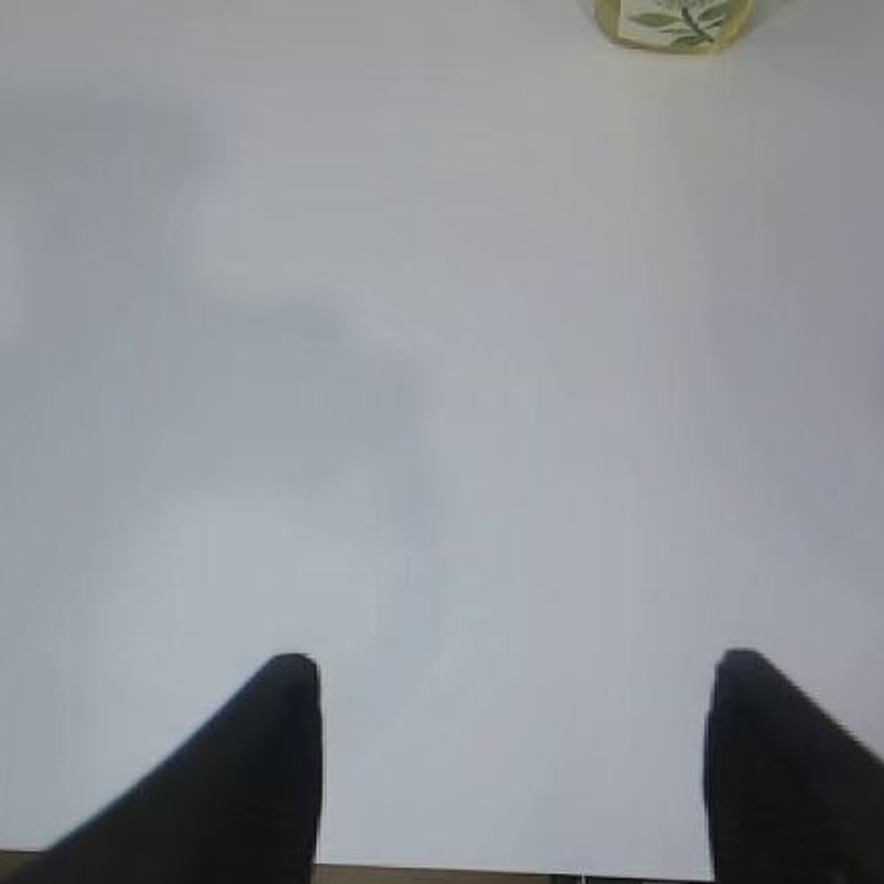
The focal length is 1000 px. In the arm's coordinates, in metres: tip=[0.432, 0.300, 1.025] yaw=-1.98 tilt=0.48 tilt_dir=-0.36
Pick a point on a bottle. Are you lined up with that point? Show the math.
Bottle: pixel (701, 35)
Spot straight below the gripper: (519, 617)
Error right in the image ≈ 0.067 m
Error up in the image ≈ 0.219 m
Image right, in the arm's axes = (cos(yaw), sin(yaw)) = (cos(-1.98), sin(-1.98)) = (-0.398, -0.917)
Image up, in the arm's axes = (-sin(yaw), cos(yaw)) = (0.917, -0.398)
Move = error right × image right + error up × image up = 0.067 × (-0.398, -0.917) + 0.219 × (0.917, -0.398) = (0.174, -0.149) m
New position = tip + move = (0.432, 0.300) + (0.174, -0.149) = (0.606, 0.151) m
Length of the move = √(0.174² + (-0.149)²) = 0.229 m
Lined up (within 0.02 m)? 0.229 ≥ 0.02, so no
